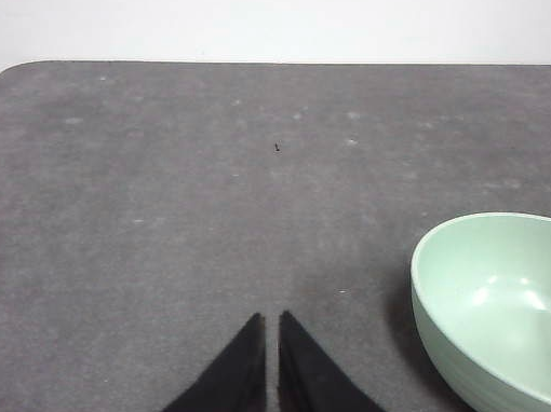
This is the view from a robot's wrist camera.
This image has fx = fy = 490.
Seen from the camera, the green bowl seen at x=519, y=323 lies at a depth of 11.2 in.
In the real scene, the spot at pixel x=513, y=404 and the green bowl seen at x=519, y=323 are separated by 4.2 in, point to point.
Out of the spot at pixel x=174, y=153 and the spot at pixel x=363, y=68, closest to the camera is the spot at pixel x=174, y=153.
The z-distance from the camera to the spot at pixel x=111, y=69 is 26.0 in.
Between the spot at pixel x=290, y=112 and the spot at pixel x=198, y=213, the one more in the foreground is the spot at pixel x=198, y=213.
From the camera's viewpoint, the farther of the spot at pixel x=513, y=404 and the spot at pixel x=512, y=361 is the spot at pixel x=512, y=361.
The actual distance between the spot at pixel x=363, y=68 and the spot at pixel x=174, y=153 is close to 14.2 in.
